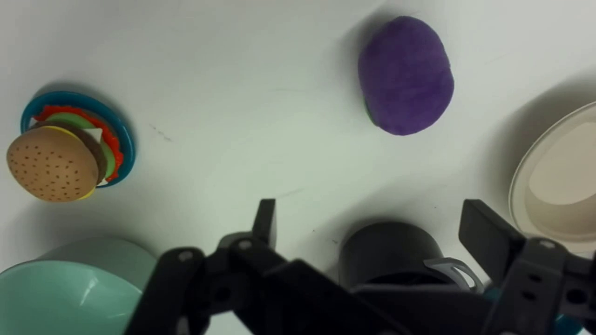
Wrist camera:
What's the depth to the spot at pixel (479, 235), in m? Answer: About 0.14 meters.
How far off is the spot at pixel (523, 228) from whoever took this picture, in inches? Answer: 13 inches, roughly.
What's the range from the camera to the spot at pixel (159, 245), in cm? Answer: The depth is 38 centimeters.
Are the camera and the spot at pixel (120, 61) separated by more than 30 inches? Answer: no
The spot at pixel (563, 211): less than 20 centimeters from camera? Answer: no
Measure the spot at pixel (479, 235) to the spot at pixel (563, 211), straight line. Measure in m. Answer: Just about 0.28 meters.
